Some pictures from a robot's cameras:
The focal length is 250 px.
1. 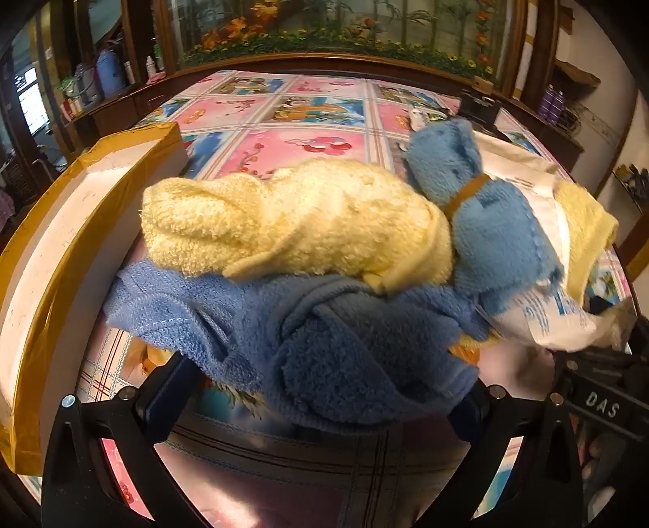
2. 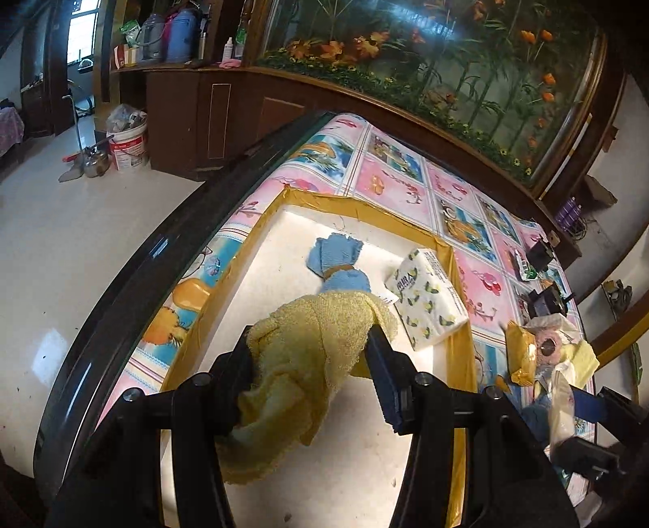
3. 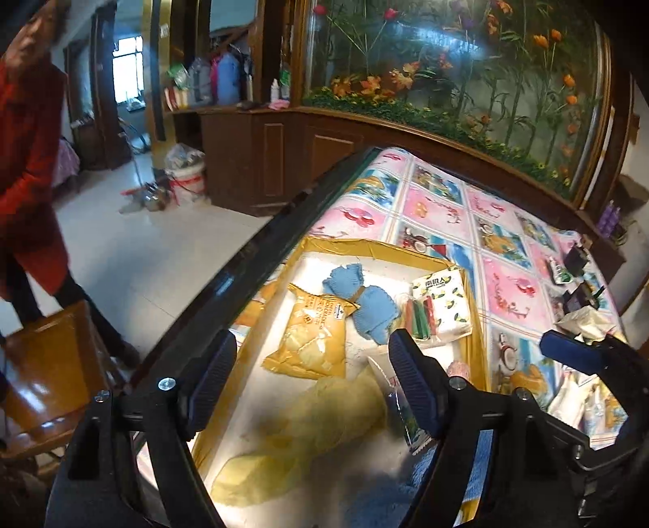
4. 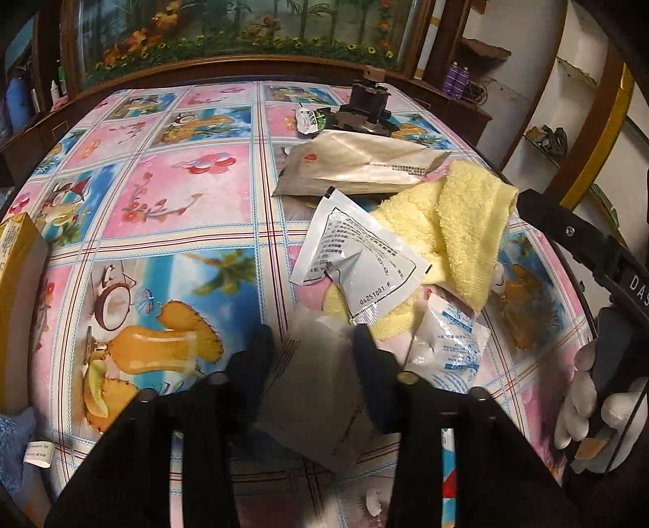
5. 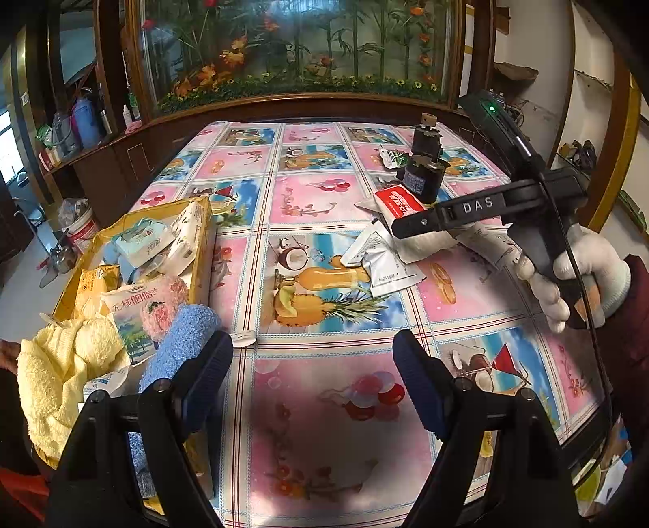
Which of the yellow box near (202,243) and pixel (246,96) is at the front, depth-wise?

the yellow box near (202,243)

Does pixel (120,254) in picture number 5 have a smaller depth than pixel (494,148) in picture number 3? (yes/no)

yes

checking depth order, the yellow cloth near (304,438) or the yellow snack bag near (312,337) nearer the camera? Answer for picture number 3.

the yellow cloth

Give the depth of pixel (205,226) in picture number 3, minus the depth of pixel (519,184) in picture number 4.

621 mm

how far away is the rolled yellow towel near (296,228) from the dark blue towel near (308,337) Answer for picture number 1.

32 mm

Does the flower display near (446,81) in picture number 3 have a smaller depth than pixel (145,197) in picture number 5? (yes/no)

no

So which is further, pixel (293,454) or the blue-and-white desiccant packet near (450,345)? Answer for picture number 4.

the blue-and-white desiccant packet near (450,345)

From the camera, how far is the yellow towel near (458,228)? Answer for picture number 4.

136 mm

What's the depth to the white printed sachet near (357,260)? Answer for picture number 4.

140 mm

